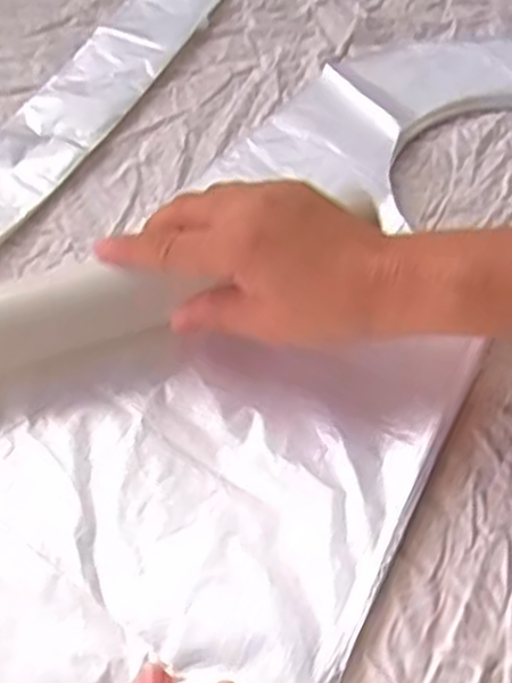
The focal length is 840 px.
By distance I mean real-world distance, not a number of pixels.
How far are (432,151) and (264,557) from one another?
28.5 centimetres

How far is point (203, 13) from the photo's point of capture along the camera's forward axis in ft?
1.904

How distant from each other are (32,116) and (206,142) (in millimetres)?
106

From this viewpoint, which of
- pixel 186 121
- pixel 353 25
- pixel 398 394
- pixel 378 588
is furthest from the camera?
pixel 353 25

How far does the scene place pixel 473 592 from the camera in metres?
0.353

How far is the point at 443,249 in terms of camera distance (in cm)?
35.5

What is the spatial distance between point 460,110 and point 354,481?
278 millimetres

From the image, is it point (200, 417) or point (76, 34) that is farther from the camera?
point (76, 34)

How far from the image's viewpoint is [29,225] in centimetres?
46.7

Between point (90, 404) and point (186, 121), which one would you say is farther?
point (186, 121)

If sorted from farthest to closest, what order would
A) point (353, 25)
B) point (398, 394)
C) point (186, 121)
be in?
point (353, 25)
point (186, 121)
point (398, 394)

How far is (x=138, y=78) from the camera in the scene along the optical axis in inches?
21.16

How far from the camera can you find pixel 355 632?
335 mm

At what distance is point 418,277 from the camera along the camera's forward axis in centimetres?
35.2

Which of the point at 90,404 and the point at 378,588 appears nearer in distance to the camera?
the point at 378,588

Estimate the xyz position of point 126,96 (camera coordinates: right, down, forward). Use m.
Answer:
(-0.081, -0.155, 0.526)

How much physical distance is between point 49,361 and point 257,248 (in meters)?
0.121

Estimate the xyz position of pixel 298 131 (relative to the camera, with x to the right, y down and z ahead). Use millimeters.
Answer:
(26, -127, 501)

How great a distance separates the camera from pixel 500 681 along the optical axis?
0.334m

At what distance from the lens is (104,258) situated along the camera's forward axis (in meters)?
0.392

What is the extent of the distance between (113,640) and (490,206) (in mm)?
315

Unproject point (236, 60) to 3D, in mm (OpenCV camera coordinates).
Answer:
(-13, -192, 565)

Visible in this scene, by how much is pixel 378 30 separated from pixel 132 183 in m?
0.220
